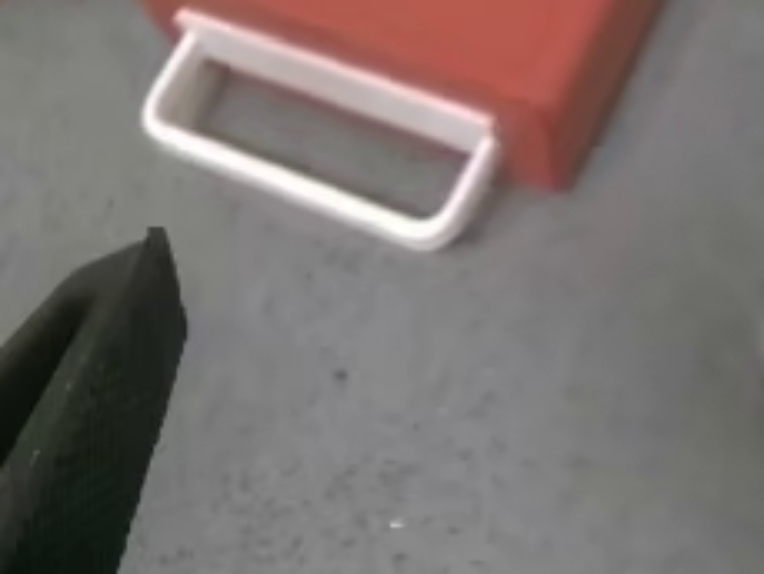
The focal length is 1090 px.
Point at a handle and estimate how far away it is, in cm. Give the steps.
Location: (248, 51)
Opposite edges: (295, 201), (346, 64)
Span in the image = sqrt((346 - 295)^2 + (201 - 64)^2) = 146 px
Actual span: about 5.9 cm
Depth = focal length * actual span / span in the image = 1090 * 5.9 / 146 = 44.0 cm
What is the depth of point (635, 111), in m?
0.47
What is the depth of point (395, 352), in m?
0.45
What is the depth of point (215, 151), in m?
0.44
